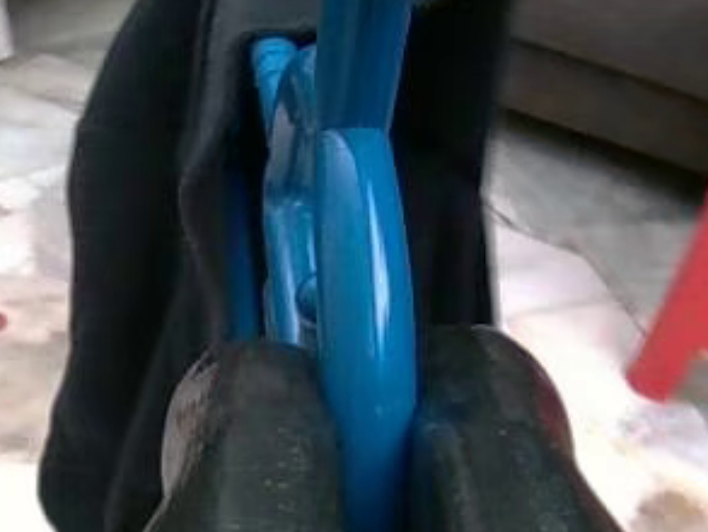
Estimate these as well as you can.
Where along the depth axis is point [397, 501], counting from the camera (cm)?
~8.0 cm
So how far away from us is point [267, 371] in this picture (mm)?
~85 mm
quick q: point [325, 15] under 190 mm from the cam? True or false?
true
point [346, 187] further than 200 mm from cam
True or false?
false
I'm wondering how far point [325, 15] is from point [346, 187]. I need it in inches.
~0.6 in
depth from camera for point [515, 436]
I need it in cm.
~7.3 cm
